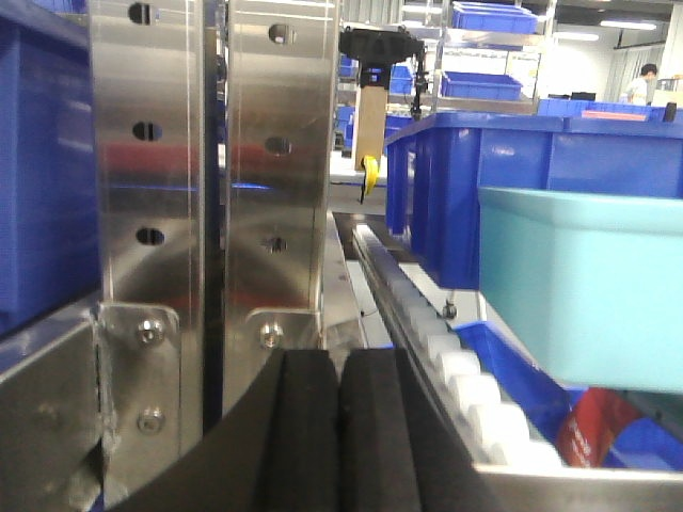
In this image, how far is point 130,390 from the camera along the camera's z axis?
27.7 cm

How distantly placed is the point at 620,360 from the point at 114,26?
0.297 metres

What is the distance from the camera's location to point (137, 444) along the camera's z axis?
11.22 inches

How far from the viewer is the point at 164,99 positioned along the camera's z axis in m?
0.242

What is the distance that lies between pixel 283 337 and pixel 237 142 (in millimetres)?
104

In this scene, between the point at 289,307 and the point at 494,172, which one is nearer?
the point at 289,307

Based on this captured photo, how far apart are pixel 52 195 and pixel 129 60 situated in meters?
0.099

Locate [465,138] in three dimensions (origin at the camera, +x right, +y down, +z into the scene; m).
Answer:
(0.131, -0.086, 0.490)

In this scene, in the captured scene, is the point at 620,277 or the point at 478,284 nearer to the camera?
the point at 620,277

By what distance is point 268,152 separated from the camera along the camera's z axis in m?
0.252

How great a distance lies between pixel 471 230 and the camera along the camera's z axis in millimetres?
513

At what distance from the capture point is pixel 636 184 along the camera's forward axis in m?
0.486

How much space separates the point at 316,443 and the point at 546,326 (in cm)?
23.4

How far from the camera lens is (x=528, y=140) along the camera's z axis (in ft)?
1.627

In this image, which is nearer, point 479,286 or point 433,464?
point 433,464

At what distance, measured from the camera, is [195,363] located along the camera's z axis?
0.893 ft

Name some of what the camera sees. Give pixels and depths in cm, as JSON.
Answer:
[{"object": "white roller track", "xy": [448, 362], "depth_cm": 34.8}]

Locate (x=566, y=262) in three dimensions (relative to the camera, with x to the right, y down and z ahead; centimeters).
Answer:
(12.5, 1.7, 27.3)
